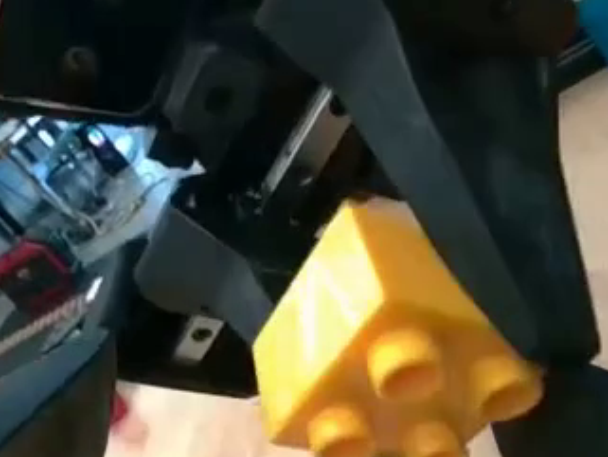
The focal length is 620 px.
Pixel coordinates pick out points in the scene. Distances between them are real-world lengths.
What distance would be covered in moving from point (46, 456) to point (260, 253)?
0.231 feet

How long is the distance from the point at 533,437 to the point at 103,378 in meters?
0.063

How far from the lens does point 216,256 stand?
0.132 meters

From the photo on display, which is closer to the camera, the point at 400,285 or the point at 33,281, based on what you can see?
the point at 400,285

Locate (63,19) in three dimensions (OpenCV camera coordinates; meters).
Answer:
(-0.053, -0.045, 0.131)

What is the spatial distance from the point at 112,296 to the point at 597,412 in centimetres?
11.8

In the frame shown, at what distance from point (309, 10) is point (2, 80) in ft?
0.233

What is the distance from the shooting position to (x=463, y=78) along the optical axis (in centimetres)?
10.9

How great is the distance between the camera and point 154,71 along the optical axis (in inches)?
5.86

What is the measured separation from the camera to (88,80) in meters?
0.140

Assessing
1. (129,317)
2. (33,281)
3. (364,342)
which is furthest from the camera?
(33,281)

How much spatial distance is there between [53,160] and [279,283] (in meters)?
4.813

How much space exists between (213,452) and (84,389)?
0.339 meters

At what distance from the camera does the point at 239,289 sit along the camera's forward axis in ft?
0.421

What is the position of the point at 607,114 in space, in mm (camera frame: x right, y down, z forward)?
(206, -77, 441)

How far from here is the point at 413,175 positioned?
9.1 centimetres

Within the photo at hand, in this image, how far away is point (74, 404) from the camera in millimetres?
77

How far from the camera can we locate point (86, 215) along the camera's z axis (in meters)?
4.279

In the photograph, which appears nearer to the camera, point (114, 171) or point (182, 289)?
point (182, 289)

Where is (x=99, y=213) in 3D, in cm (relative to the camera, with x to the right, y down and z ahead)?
(-147.7, -10.8, 431.6)

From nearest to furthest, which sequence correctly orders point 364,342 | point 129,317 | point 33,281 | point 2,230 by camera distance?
point 364,342 → point 129,317 → point 33,281 → point 2,230

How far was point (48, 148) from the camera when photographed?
4482 mm

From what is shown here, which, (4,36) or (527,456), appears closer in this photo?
(527,456)
